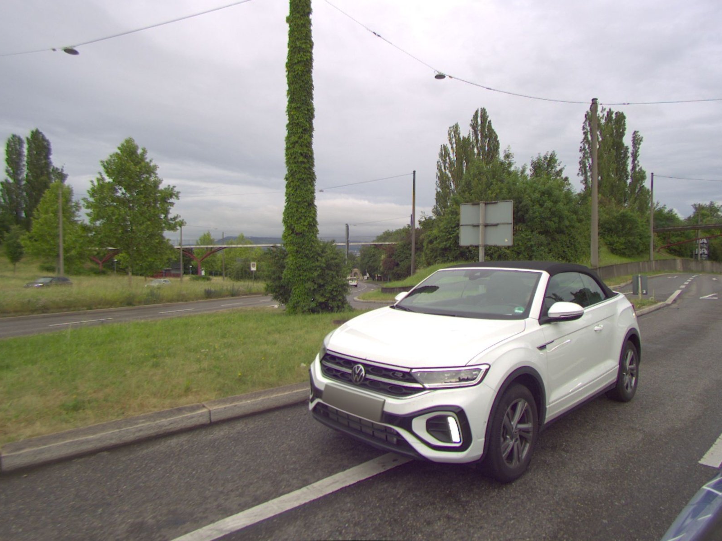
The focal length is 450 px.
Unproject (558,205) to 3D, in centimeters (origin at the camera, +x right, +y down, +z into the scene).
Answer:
(1490, -471, 3394)

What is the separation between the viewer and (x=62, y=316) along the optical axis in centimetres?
1998

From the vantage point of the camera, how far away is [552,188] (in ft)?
113

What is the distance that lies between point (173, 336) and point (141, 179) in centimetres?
2522

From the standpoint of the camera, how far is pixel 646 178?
6694 cm

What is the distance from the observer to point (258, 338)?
319 inches

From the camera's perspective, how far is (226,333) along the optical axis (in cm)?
907

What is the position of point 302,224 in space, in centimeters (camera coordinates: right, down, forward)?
(-205, -156, 1568)

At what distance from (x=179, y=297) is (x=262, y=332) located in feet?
78.3

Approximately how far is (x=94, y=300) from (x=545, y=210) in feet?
99.9

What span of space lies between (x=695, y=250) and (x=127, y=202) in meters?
86.1

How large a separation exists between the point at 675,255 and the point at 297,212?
6895 cm

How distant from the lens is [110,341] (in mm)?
9481

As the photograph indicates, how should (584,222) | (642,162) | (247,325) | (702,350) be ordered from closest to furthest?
(702,350) → (247,325) → (584,222) → (642,162)

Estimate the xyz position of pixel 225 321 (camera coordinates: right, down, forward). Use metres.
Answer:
(-3.78, 1.37, 12.46)

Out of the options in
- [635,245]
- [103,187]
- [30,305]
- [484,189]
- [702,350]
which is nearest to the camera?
[702,350]

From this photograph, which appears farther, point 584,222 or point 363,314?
point 584,222

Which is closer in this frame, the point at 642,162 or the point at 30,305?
the point at 30,305

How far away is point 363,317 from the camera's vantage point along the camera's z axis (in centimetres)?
408

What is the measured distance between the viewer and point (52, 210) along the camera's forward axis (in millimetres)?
50623

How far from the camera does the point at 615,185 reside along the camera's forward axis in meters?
79.0

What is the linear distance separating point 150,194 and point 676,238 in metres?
80.5

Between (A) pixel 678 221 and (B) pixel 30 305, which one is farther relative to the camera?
(A) pixel 678 221
